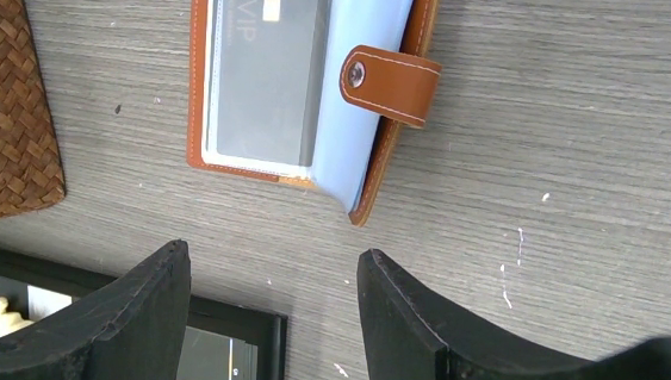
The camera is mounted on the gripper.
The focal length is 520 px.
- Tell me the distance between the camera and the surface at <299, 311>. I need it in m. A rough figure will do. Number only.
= 0.28
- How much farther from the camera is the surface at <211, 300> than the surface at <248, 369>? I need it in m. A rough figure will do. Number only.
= 0.04
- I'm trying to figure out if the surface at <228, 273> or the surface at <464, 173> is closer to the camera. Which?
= surface at <464, 173>
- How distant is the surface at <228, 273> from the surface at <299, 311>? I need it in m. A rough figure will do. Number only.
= 0.05
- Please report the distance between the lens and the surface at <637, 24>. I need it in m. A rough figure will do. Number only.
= 0.22
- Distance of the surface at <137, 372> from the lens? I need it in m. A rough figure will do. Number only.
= 0.09
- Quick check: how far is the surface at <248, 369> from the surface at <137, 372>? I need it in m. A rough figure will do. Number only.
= 0.18
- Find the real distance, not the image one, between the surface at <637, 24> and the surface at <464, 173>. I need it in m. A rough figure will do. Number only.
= 0.09
